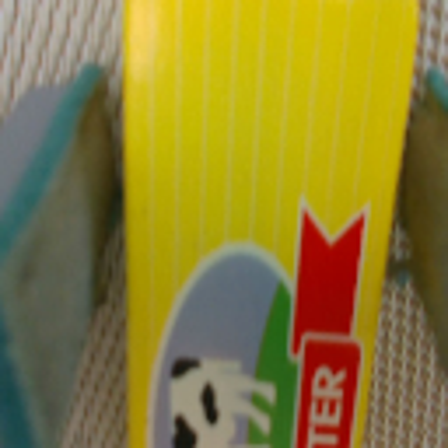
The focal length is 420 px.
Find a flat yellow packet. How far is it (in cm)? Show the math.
Pixel: (264, 159)
Endpoints: (127, 224), (390, 224)
Span in the image = 390 - 127 = 263 px
True span ~ 2.7 cm
Depth = focal length * true span / span in the image = 420 * 2.7 / 263 = 4.3 cm
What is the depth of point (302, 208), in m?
0.04
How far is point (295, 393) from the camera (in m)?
0.05
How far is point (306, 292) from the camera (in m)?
0.05
